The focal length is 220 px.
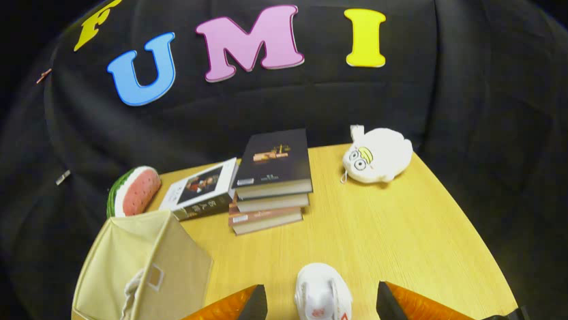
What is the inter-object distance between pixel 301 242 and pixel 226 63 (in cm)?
69.2

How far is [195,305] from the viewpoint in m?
0.29

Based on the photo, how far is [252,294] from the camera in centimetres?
11.5

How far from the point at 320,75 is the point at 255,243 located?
654 mm

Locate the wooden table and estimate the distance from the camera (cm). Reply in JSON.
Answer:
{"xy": [397, 231], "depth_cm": 38.6}

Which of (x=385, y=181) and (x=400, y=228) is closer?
(x=400, y=228)

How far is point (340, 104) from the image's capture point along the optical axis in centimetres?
80.8

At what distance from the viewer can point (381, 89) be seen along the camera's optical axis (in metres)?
0.78

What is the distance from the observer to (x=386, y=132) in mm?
575

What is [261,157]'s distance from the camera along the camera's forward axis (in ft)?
1.80

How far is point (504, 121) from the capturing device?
1.600 ft

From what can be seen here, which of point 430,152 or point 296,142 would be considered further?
point 430,152

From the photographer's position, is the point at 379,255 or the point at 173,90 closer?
the point at 379,255

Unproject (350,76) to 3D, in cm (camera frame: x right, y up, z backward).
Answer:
(22.6, 36.1, -74.9)

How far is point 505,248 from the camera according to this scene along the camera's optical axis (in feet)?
1.62

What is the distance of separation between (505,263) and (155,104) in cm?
161.2

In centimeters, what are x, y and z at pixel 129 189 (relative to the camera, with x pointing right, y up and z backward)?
(-50.7, -7.5, -59.4)

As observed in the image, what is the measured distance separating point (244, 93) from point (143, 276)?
707mm
